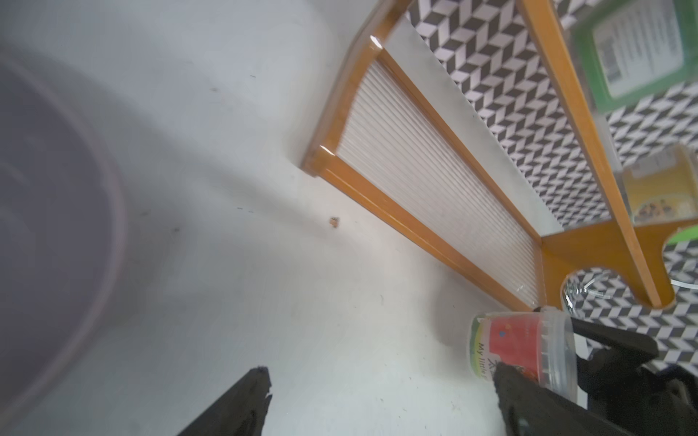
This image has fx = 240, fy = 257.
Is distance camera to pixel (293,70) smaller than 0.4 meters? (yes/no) yes
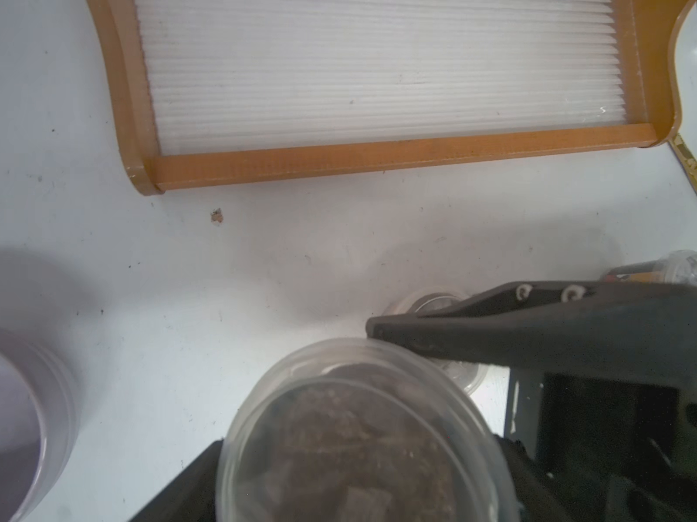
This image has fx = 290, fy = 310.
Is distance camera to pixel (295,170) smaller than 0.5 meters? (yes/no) yes
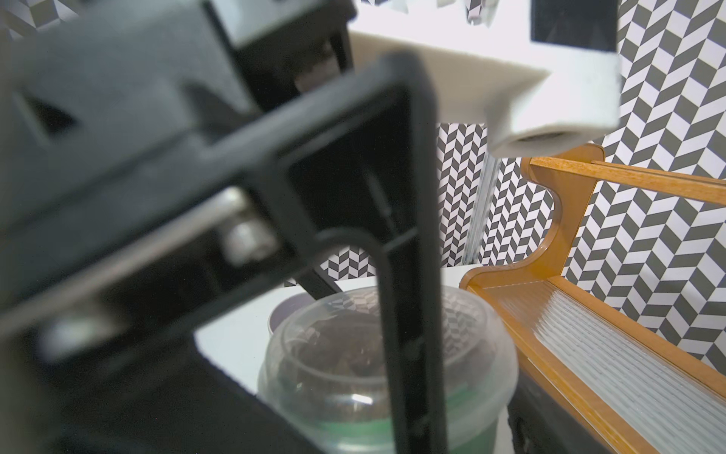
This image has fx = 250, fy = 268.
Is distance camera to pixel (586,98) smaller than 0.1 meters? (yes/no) yes
